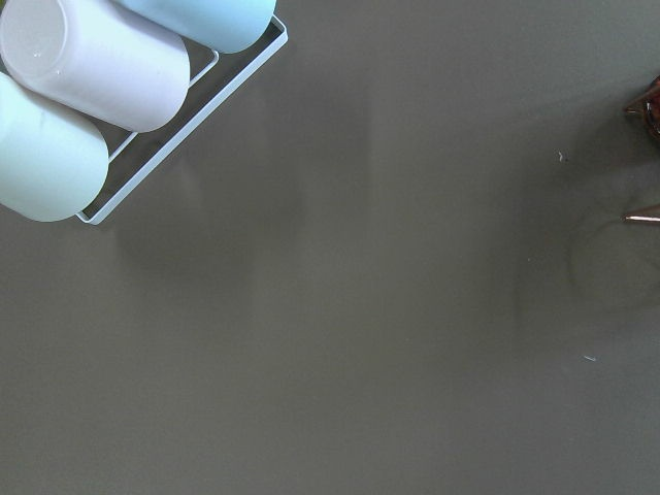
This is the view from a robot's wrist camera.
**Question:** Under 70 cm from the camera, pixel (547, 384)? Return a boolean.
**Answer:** true

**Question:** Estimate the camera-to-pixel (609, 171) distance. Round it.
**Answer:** approx. 39 cm

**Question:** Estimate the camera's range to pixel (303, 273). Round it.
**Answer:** approx. 39 cm

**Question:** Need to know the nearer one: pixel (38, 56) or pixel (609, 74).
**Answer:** pixel (38, 56)

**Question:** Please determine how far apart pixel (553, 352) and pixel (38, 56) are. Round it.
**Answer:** approx. 39 cm

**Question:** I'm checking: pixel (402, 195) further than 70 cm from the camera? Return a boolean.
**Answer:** false

